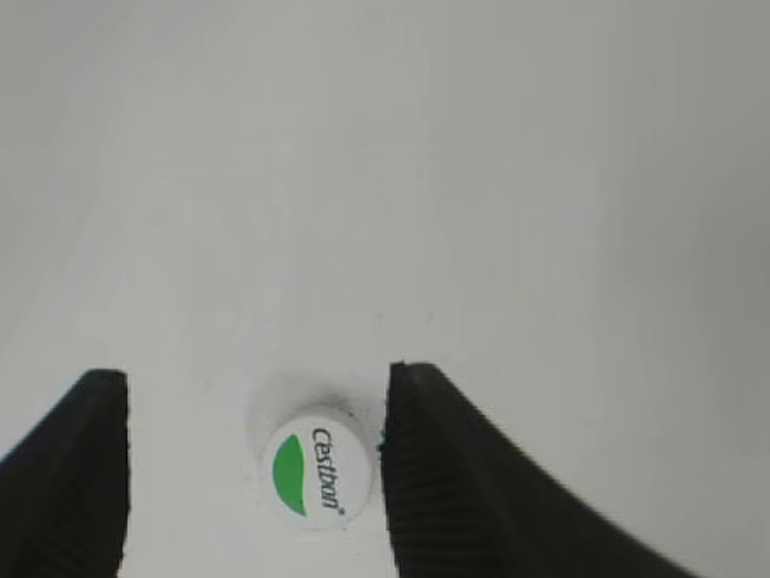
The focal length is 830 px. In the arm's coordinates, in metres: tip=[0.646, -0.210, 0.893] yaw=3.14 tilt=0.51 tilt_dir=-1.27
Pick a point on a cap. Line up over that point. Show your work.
Cap: pixel (317, 471)
Spot straight below the gripper: (318, 366)
Error right in the picture ≈ 0.000 m
Error up in the picture ≈ -0.027 m
Picture right, in the arm's axes = (cos(yaw), sin(yaw)) = (cos(3.14), sin(3.14)) = (-1.000, 0.002)
Picture up, in the arm's axes = (-sin(yaw), cos(yaw)) = (-0.002, -1.000)
Move = error right × picture right + error up × picture up = 0.000 × (-1.000, 0.002) + (-0.027) × (-0.002, -1.000) = (0.000, 0.027) m
Target = tip + move = (0.646, -0.210) + (0.000, 0.027) = (0.646, -0.183) m
Length of the move = √(0.000² + 0.027²) = 0.027 m
Already lined up (within 0.02 m)? 0.027 ≥ 0.02, so no
